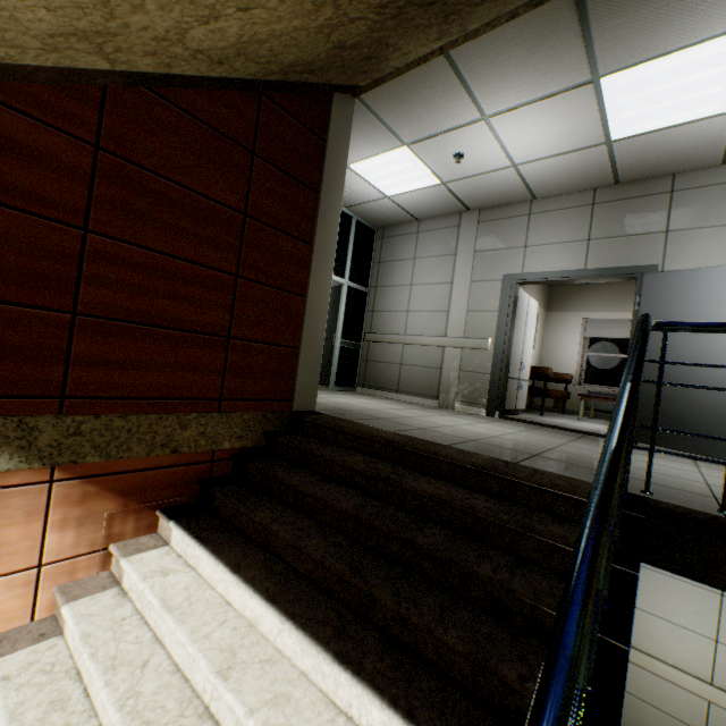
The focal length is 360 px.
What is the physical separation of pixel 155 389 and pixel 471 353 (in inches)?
180

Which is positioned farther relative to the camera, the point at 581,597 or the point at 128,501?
the point at 128,501

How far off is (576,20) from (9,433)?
184 inches

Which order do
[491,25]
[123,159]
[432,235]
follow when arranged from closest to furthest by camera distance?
[123,159]
[491,25]
[432,235]

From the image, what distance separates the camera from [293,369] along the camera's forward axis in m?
3.46

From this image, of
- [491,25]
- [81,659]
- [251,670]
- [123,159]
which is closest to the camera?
[251,670]

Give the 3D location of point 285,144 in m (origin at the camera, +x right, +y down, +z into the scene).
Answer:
(-0.68, -1.90, 3.16)

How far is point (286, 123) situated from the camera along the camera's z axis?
3.15 metres

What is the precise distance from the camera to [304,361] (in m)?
3.52

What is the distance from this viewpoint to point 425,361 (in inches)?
249

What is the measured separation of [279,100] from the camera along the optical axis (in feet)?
10.1

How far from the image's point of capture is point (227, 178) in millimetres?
2793

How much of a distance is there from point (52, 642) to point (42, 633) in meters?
0.11

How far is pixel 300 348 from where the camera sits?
3.48 metres

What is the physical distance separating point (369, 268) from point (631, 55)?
4788 millimetres

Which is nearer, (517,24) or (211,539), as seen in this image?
(211,539)

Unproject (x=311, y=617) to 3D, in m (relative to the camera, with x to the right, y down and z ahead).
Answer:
(-0.24, 1.20, 1.71)

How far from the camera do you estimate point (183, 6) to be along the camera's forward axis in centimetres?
162

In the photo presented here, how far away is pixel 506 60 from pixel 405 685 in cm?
437

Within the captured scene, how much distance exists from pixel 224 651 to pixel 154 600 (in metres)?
0.55

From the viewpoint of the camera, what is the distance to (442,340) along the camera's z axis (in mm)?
6094

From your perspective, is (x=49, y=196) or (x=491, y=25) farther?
(x=491, y=25)

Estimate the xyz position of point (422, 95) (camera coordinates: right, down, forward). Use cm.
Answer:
(60, -269, 366)
